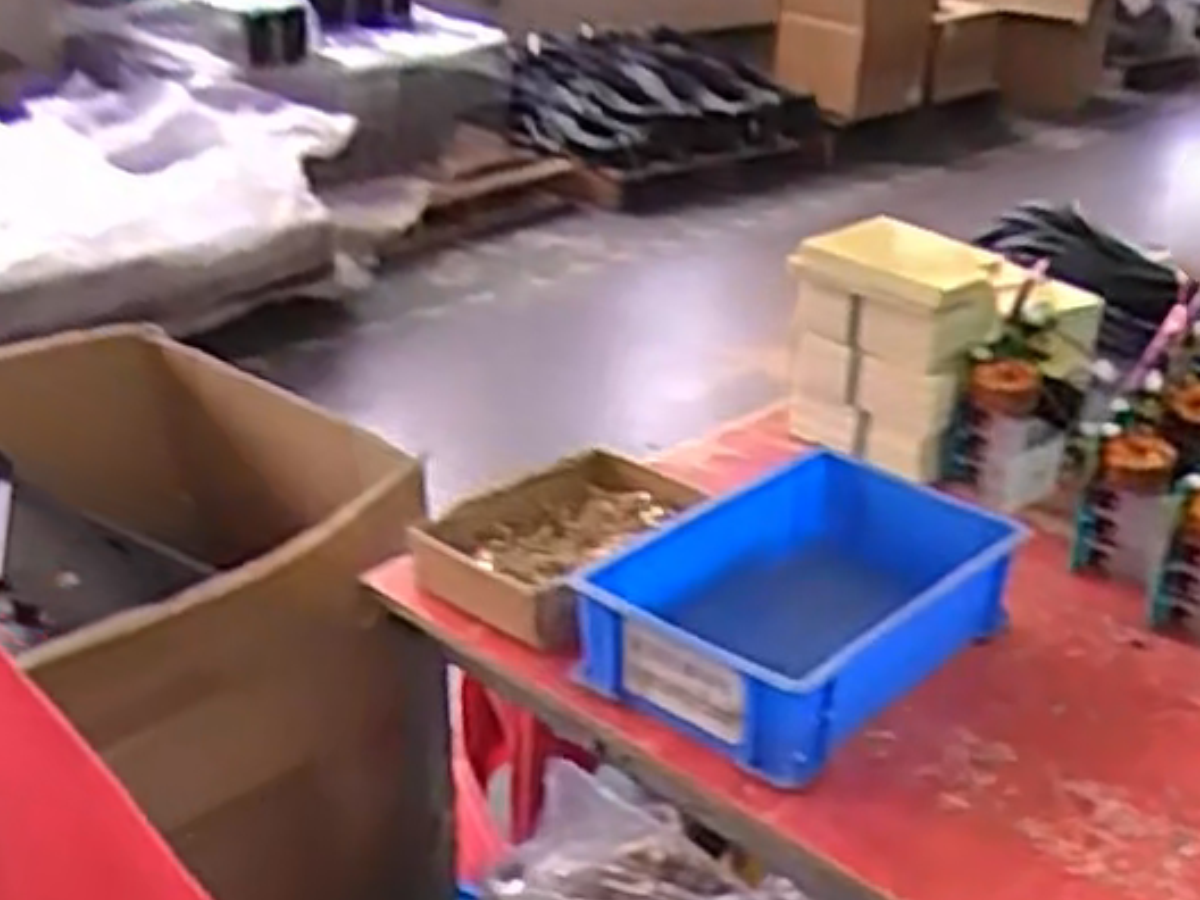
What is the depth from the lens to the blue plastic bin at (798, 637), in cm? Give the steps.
Opposite edges: (579, 674), (1023, 534)
Physical size across the view ≈ 33.1 cm
Size in the image = √((1023 - 579)² + (674 - 534)²) = 466 px
Focal length ≈ 1460 px
Depth = focal length × physical size / size in the image = 1460 × 33.1 / 466 = 103.7 cm
